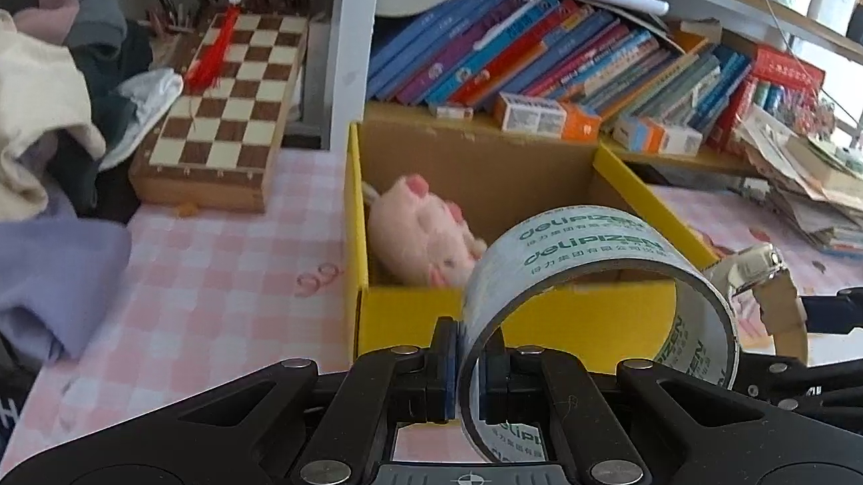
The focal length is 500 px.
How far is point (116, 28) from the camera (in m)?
0.424
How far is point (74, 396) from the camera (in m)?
0.234
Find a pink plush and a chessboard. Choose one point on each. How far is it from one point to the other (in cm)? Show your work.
Pink plush: at (421, 239), depth ~ 38.2 cm
Chessboard: at (210, 154), depth ~ 43.8 cm
Difference in the image plane ~ 23.1 cm
Depth difference = 43.8 - 38.2 = 5.6 cm
Distance = sqrt(difference in the image plane**2 + depth difference**2) = sqrt(23.1**2 + 5.6**2) = 23.8 cm
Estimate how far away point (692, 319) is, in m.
0.137
